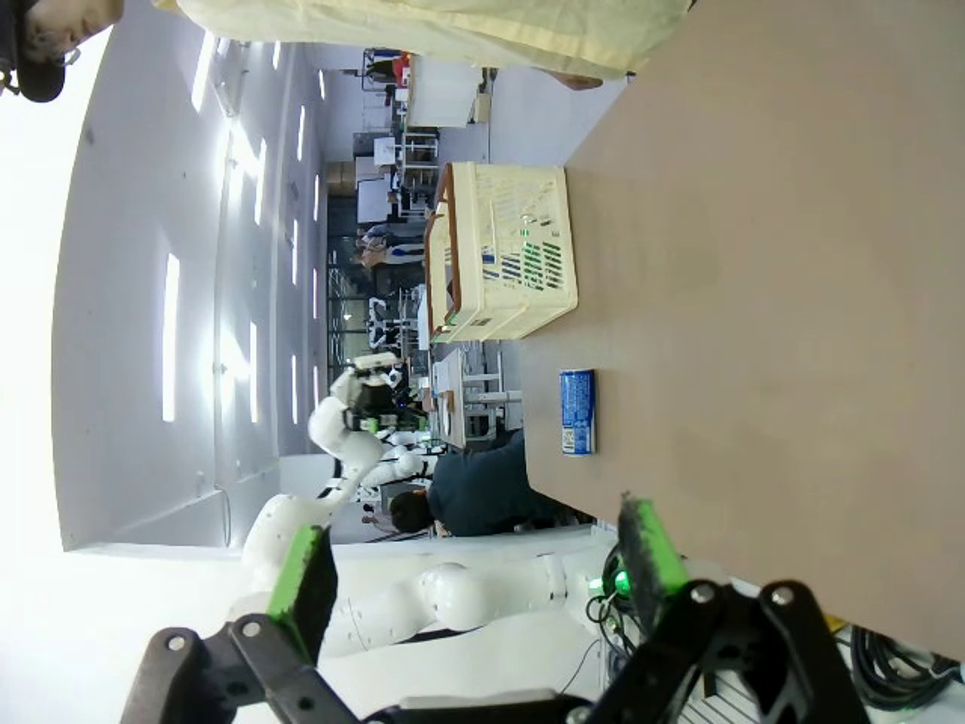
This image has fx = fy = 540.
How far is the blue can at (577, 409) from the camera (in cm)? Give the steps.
Actual size ~ 13.1 cm
Endpoints: (577, 370), (577, 454)
Apparent size = 454 - 370 = 84 px
Depth = focal length * actual size / apparent size = 540 * 13.1 / 84 = 84.2 cm
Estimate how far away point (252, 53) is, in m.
3.97
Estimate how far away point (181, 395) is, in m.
3.06
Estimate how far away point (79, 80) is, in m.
1.74
